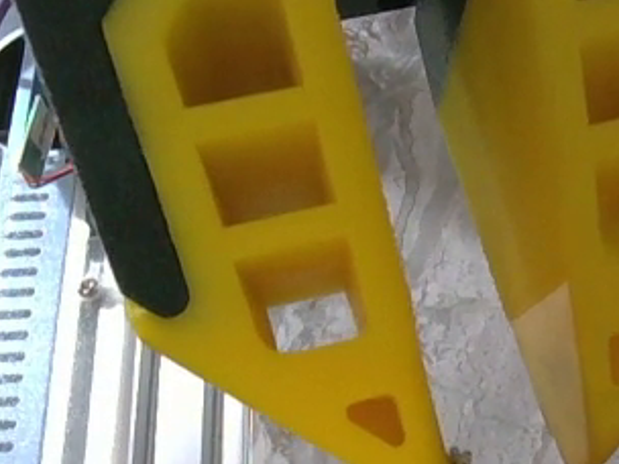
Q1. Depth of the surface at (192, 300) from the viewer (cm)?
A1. About 7.8 centimeters

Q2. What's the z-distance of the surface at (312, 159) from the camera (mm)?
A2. About 81 millimeters

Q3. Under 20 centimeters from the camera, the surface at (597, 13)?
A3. Yes

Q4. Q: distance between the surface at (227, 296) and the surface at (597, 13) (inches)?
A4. About 1.8 inches

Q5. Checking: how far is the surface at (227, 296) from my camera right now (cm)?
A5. About 7.8 centimeters

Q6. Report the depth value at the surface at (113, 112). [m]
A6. About 0.077 meters

